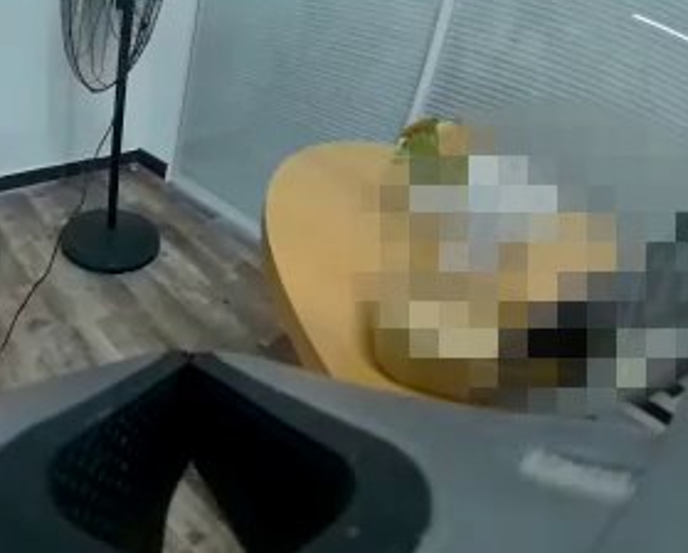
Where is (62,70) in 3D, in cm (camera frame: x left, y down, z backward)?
(111.4, -82.7, -105.9)

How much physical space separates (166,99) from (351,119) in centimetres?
97.2

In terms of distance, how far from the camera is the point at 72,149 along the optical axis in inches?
52.69

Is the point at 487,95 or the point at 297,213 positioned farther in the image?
the point at 487,95

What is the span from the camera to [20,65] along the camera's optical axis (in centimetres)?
88.7

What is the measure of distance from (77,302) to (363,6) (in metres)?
1.372

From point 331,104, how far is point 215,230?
753 millimetres

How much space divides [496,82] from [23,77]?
5.623 ft

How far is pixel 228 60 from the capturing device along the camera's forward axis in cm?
134.2

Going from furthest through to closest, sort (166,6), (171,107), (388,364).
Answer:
(171,107)
(166,6)
(388,364)

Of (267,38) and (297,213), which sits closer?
(297,213)

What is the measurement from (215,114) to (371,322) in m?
1.481

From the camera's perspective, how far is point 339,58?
1185mm

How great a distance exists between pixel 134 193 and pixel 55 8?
94.2cm

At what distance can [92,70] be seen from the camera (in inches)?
41.75

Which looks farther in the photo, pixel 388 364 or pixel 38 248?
pixel 38 248

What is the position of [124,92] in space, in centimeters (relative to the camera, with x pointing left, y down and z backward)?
(66.2, -56.8, -92.4)

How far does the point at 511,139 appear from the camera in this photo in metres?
1.123

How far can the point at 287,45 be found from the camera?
1.224 meters

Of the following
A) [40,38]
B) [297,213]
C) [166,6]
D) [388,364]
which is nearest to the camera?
[388,364]

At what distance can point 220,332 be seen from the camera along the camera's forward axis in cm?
120.0

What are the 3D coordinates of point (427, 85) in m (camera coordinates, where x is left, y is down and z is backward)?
(-0.295, -0.571, -1.126)

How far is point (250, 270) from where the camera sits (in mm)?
1493
